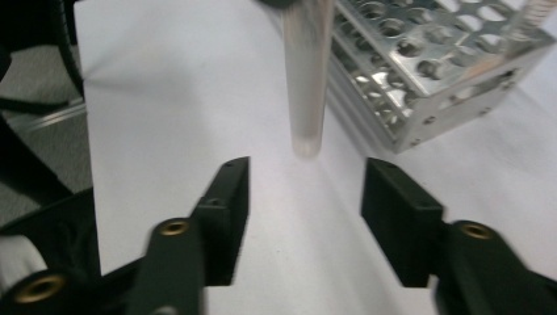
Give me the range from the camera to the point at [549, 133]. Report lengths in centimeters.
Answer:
23 cm
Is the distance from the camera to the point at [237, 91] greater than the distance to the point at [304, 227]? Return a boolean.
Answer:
True
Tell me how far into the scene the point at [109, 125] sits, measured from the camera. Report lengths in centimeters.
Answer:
28 cm
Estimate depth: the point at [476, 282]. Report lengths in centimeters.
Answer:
5 cm
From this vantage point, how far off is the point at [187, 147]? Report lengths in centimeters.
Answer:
26 cm
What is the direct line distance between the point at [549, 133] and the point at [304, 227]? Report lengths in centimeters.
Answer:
22 cm
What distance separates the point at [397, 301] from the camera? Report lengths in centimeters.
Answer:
19 cm
